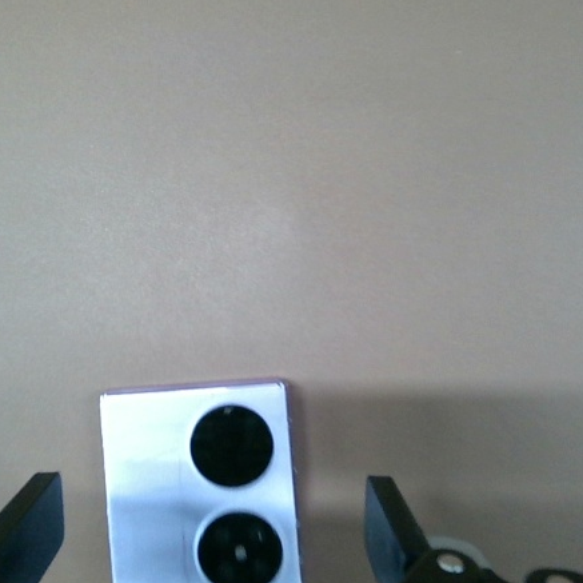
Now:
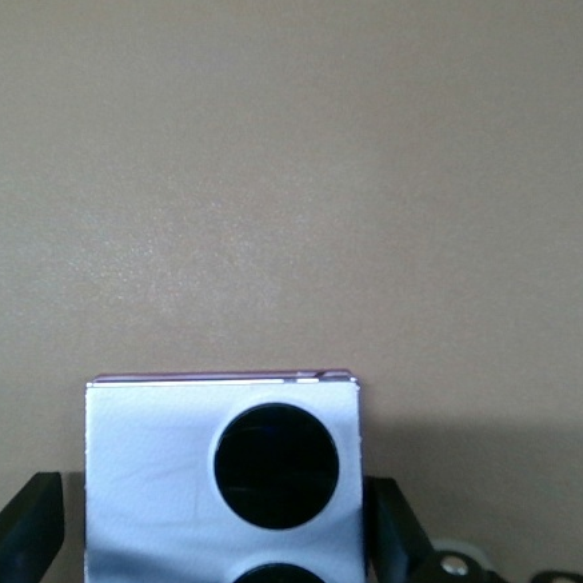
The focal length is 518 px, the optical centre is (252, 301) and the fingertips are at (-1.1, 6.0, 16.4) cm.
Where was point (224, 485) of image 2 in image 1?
[197, 460]
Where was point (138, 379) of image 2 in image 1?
[136, 391]
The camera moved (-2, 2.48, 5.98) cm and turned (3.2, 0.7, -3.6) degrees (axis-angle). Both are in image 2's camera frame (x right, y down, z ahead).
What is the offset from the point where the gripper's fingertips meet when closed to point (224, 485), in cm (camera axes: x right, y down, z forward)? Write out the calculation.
In image 1: (197, 460)
Lens distortion: small
With the camera's turn undone = (197, 460) rotated by (-3.2, -0.7, 3.6) degrees = (178, 488)
Shift in x = 178 - 224 = -46 px
Pixels from centre = 178 - 252 = -74 px
Depth = (focal length · move right - pixels from centre · move ahead) / shift = (518 · (-2) - (-74) · 5.98) / (-46) = (-1036 - (-442.52)) / (-46) = -593.48 / (-46) = 12.9 cm
Right of the camera = (x - centre x) · depth / focal length = (224 - 252) · 12.9 / 518 = -0.7 cm
Down from the camera = (y - centre y) · depth / focal length = (485 - 301) · 12.9 / 518 = 4.6 cm
From the fingertips = (right, down, depth) - fingertips = (-0.7, 4.6, 12.9) - (-1.1, 6.0, 16.4) = (0.4, -1.4, -3.5) cm
Would the fingertips close on that exact spot? maybe
